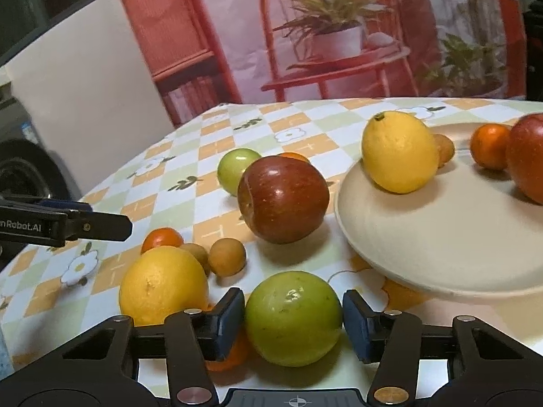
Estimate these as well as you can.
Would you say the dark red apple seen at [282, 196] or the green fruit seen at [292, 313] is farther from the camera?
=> the dark red apple
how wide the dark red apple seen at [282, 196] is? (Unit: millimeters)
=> 63 millimeters
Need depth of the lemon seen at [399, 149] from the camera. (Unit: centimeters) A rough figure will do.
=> 21 centimeters
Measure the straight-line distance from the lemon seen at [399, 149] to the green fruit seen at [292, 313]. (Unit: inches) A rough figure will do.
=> 5 inches
